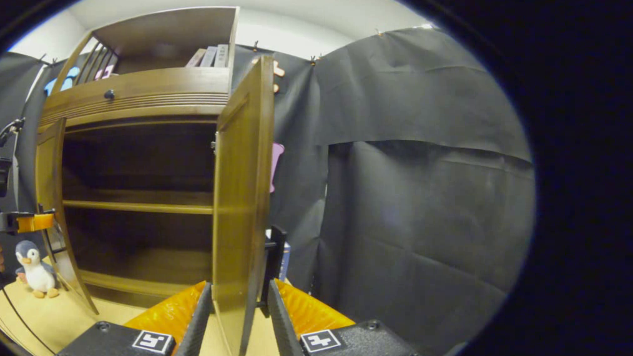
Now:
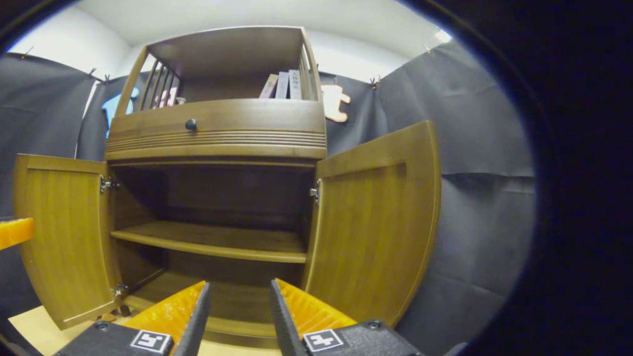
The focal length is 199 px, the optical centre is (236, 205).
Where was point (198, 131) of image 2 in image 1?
[115, 99]
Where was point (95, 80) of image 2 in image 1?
[43, 64]
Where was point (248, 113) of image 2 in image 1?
[159, 80]
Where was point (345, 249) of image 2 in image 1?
[228, 187]
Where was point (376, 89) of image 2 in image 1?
[315, 65]
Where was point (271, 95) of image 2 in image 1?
[195, 66]
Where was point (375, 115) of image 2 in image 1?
[309, 88]
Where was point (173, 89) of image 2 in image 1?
[109, 67]
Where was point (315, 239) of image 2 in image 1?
[215, 189]
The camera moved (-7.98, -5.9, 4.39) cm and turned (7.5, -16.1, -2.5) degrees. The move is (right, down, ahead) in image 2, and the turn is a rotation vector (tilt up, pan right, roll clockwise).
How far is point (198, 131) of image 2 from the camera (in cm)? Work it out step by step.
Same point in image 1: (115, 99)
Lens distortion: too large to triangulate
Depth by eye ≈ 39.6 cm
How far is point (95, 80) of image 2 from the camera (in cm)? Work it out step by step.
Same point in image 1: (43, 64)
Lens distortion: too large to triangulate
Depth by eye ≈ 77.6 cm
